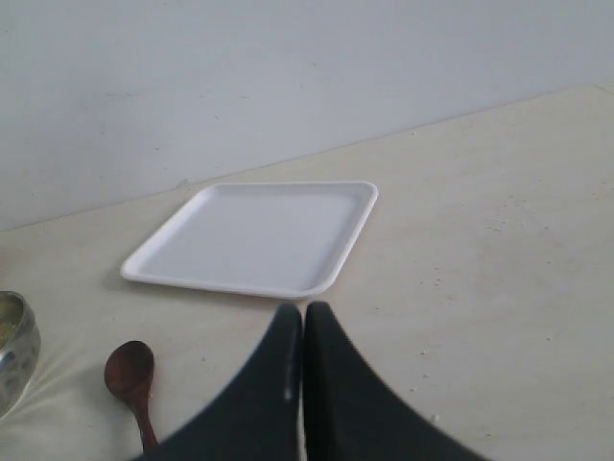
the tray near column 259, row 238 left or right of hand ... left
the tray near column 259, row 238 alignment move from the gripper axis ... left 46 millimeters; down 142 millimeters
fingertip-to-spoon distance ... 312 millimeters
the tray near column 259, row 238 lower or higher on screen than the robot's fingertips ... higher
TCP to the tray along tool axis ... 384 millimeters
